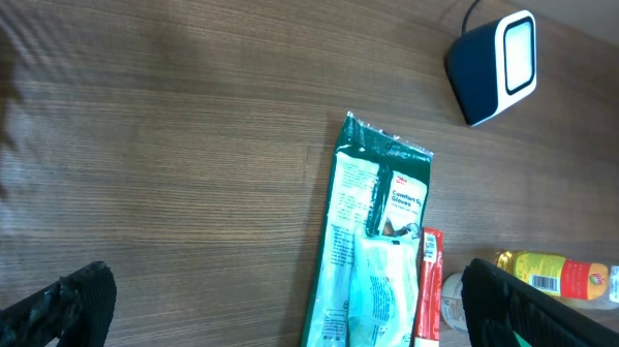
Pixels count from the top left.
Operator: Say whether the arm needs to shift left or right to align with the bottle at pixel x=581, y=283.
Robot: Right
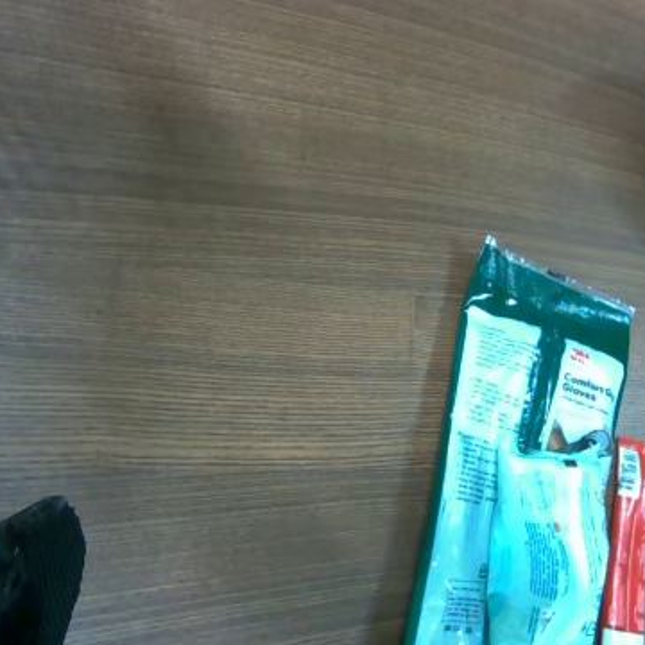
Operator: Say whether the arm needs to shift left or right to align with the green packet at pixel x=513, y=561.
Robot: Right
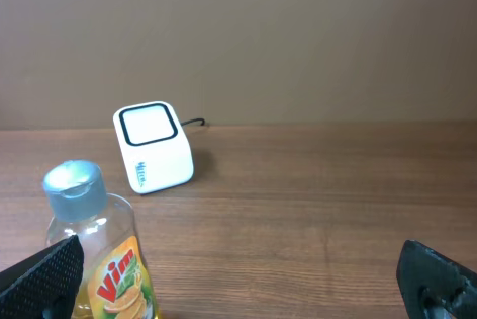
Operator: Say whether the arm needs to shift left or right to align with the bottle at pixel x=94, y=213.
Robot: Left
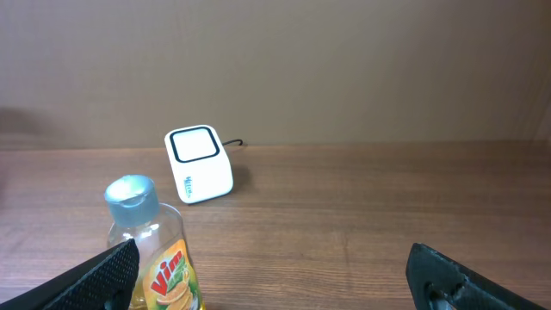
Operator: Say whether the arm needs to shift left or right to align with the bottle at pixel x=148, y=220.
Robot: Left
